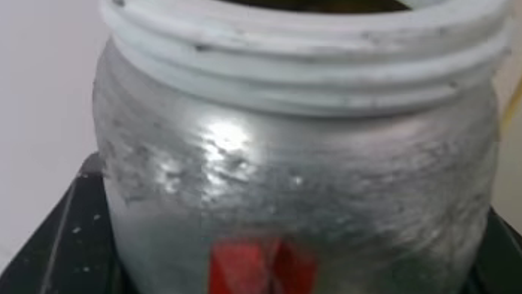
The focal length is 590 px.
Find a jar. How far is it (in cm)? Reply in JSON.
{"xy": [269, 117], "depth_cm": 5.3}
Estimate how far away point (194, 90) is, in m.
0.054
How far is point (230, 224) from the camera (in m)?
0.055
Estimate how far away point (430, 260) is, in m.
0.057
